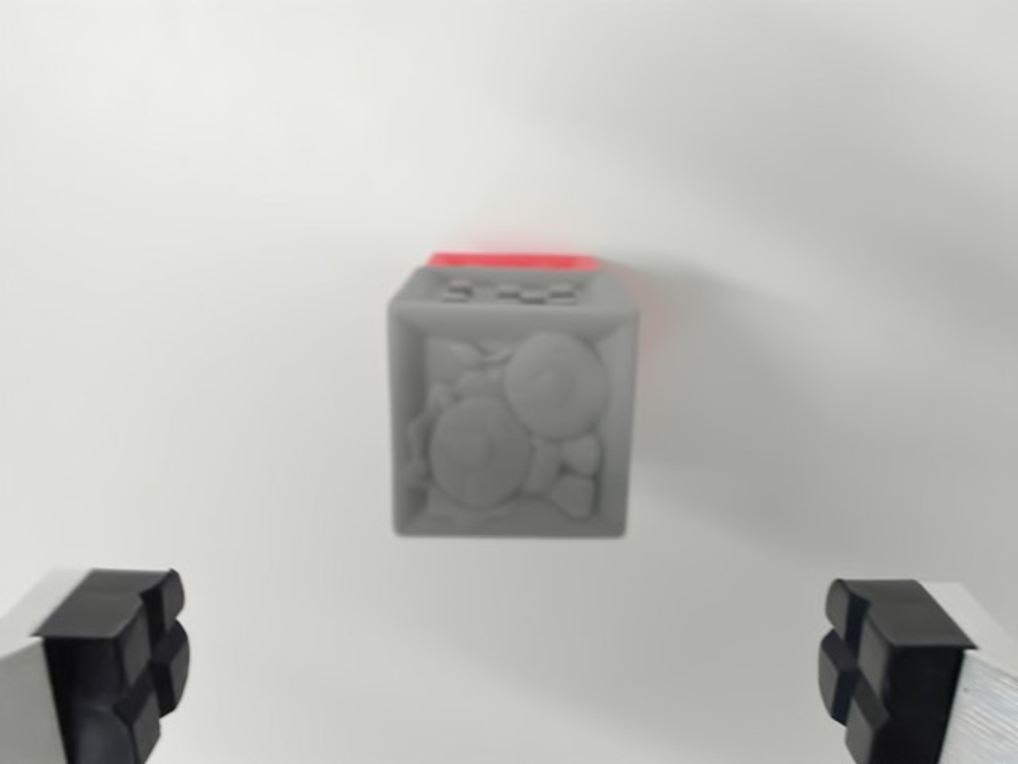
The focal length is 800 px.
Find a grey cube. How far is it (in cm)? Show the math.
Position in the image: (514, 358)
Opposite edges: (392, 400), (632, 403)
Size in the image = √((632 - 392)² + (403 - 400)²) = 240 px
True size ≈ 5.3 cm
Distance from the camera = focal length × true size / size in the image = 800 × 5.3 / 240 = 17.7 cm
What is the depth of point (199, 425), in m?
0.29
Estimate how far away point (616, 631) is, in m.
0.32
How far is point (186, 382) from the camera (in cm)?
28.8
